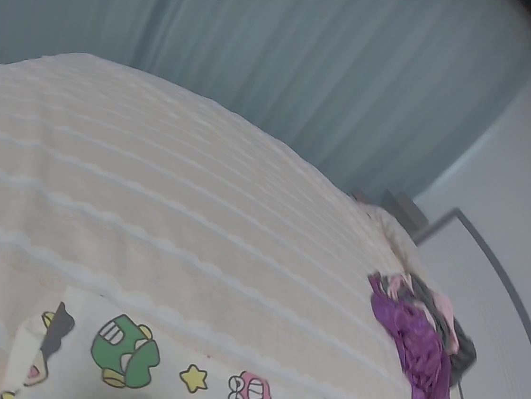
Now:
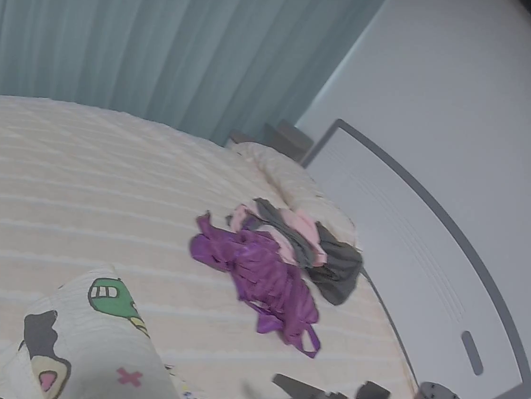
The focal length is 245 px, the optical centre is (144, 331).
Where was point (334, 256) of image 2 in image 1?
[458, 348]
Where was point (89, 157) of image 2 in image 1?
[279, 176]
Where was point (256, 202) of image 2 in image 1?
[411, 277]
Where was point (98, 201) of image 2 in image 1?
[305, 227]
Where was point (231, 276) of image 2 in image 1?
[396, 344]
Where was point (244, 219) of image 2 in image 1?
[399, 290]
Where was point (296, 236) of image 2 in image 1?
[441, 321]
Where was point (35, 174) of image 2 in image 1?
[244, 172]
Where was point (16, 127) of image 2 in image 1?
[200, 116]
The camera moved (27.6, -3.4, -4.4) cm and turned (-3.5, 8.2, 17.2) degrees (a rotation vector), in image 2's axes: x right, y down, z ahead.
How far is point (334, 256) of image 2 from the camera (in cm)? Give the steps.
In image 1: (458, 348)
Lens distortion: too large to triangulate
Depth ≈ 50.8 cm
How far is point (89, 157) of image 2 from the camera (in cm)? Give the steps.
In image 1: (279, 176)
Lens distortion: too large to triangulate
Depth ≈ 55.8 cm
